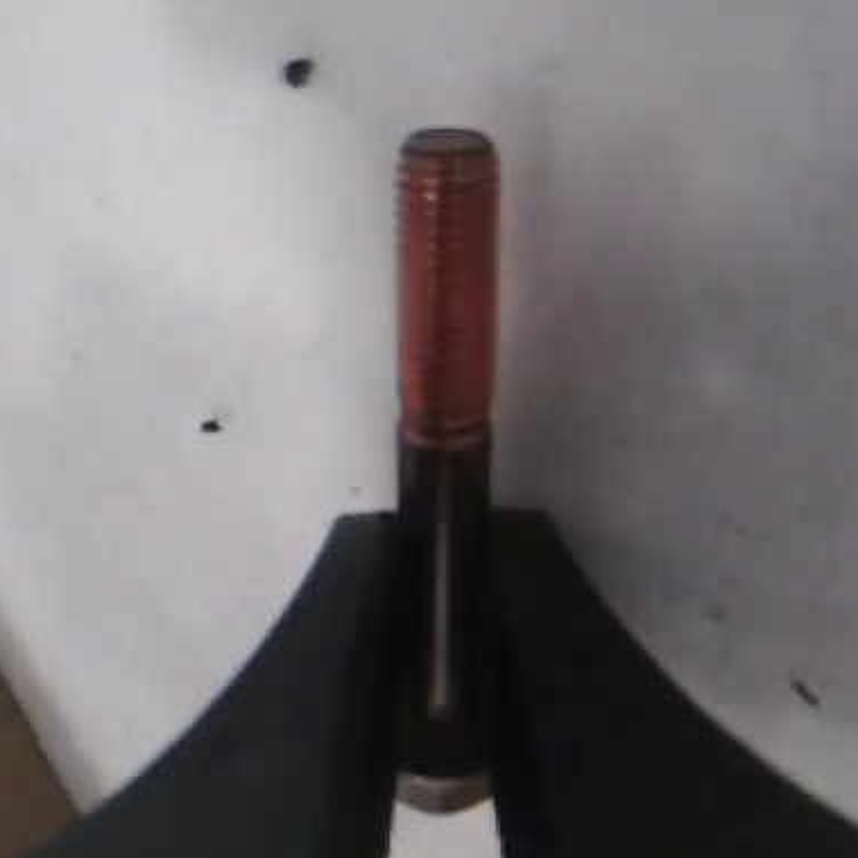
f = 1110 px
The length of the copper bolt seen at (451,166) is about 3.0 cm.
